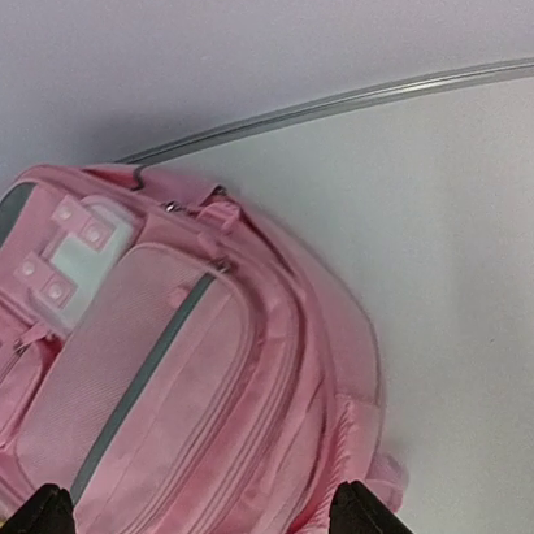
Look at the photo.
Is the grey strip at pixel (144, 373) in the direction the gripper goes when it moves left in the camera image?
yes
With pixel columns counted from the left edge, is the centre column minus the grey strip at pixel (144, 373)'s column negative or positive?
positive
